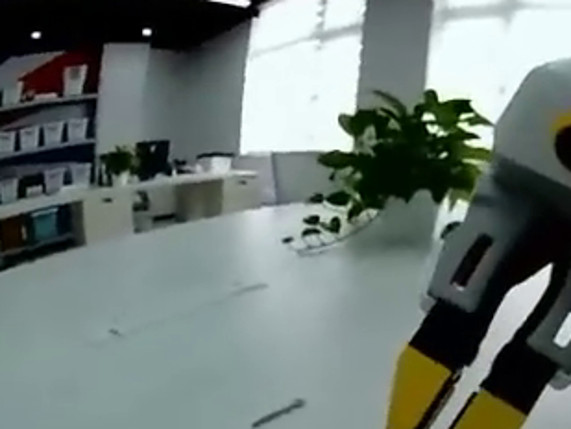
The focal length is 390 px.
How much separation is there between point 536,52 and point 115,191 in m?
3.048

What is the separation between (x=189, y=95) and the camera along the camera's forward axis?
5.541 m

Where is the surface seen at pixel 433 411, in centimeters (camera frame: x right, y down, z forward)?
(5.2, 7.2, 12.3)

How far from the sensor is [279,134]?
13.403ft

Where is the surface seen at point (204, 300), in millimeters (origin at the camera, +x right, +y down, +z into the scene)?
(-125, 121, 569)

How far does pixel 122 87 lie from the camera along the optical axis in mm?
4906

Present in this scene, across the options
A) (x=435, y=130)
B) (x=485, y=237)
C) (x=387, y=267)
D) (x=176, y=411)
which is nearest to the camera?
(x=485, y=237)

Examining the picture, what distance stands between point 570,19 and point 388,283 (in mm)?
2504

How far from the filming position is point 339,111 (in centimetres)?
345.7

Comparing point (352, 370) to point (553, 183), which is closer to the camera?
point (553, 183)

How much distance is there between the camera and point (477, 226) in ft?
0.484

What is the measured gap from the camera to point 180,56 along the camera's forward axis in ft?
18.044

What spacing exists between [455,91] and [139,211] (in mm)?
3493

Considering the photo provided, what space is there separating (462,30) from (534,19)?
21.65 inches

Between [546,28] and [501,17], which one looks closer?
[546,28]

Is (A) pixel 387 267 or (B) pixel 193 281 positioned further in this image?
(A) pixel 387 267

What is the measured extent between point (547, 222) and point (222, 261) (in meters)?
0.676

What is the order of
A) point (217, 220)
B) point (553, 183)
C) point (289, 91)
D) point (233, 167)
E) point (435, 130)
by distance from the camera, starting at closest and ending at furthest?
point (553, 183), point (435, 130), point (217, 220), point (289, 91), point (233, 167)

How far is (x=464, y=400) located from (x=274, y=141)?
3.996m

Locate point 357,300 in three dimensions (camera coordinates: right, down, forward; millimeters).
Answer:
(103, 123, 546)

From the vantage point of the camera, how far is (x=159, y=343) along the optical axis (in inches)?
17.44

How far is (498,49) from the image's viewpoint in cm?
229.1

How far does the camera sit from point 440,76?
104.27 inches
